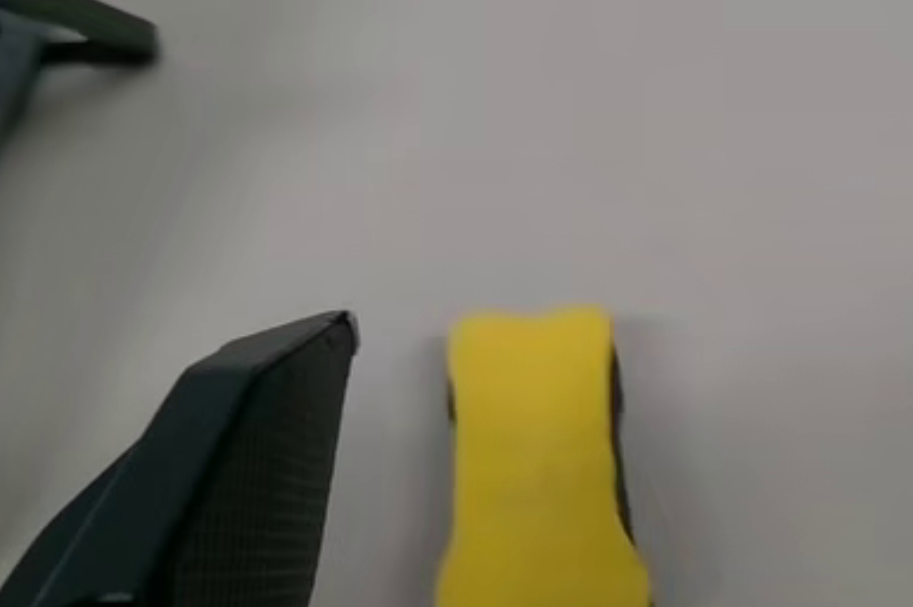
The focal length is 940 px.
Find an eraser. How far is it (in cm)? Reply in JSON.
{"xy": [537, 484], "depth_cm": 17.0}
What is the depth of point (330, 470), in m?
0.096
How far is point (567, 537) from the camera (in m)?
0.163
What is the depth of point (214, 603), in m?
0.066
